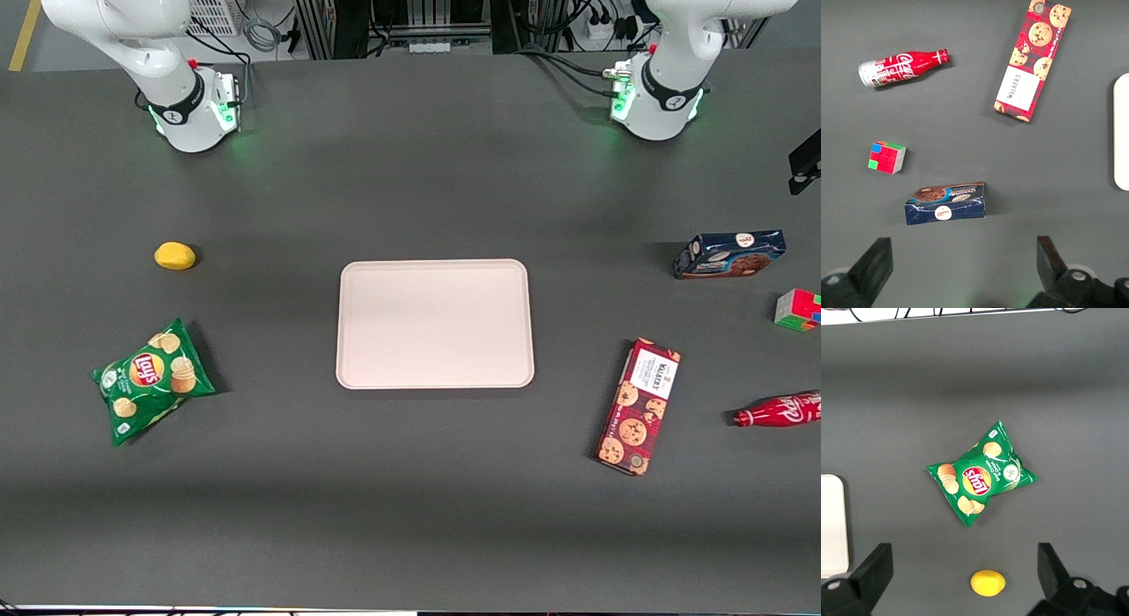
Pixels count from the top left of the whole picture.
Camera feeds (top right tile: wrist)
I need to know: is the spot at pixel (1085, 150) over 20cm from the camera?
Yep.

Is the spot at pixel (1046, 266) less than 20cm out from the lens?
Yep.

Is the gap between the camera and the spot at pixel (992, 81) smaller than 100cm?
Yep.

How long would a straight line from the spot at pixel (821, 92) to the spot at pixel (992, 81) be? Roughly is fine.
~36cm.

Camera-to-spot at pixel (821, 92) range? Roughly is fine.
~52cm.

